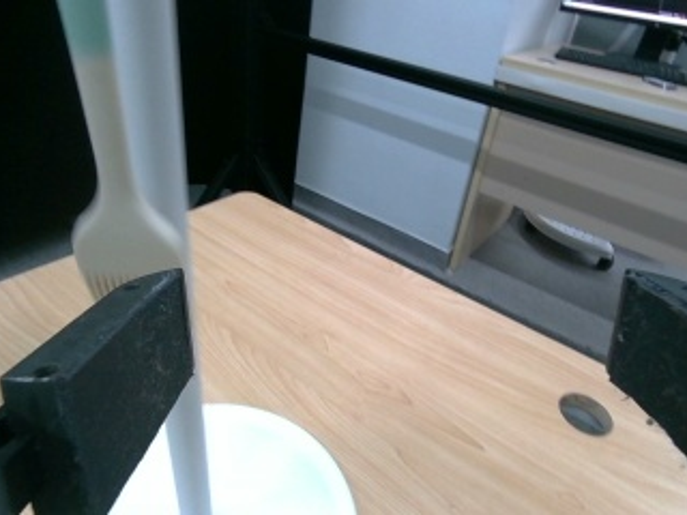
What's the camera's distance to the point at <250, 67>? 53.7 in
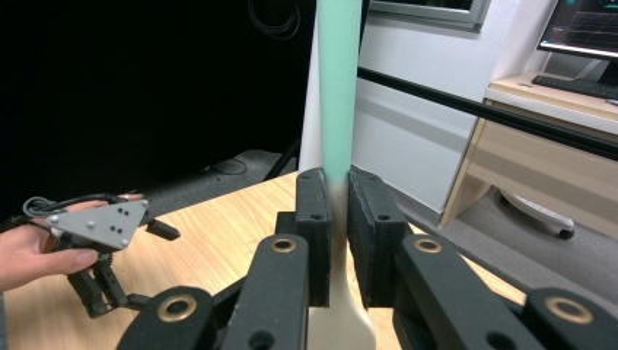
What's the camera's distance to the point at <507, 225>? 67.7 in
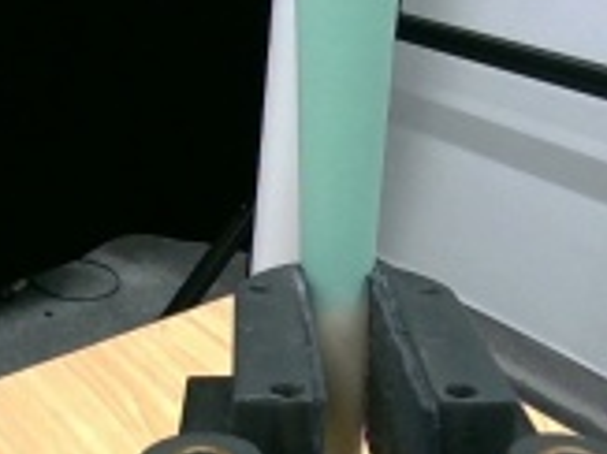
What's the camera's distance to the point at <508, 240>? 68.7 in
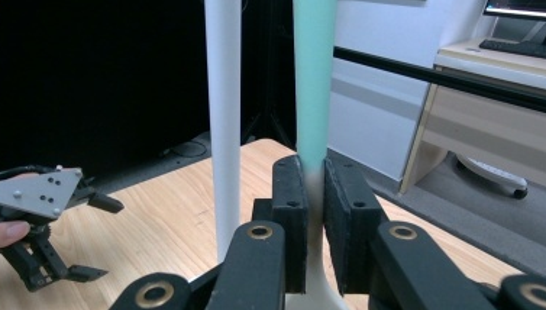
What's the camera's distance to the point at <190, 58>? 65.6 in
